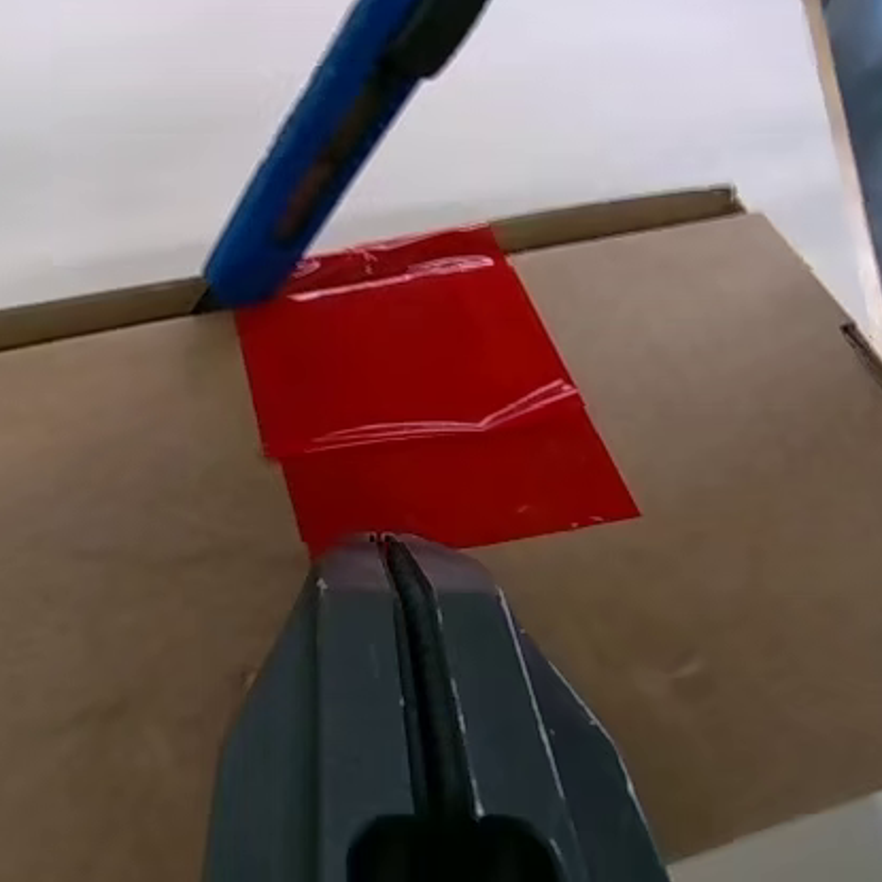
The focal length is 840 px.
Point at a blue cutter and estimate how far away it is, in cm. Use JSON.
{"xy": [394, 41], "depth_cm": 11.0}
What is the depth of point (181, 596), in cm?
10.2
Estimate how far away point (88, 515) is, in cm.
10.9
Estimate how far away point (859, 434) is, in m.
0.122
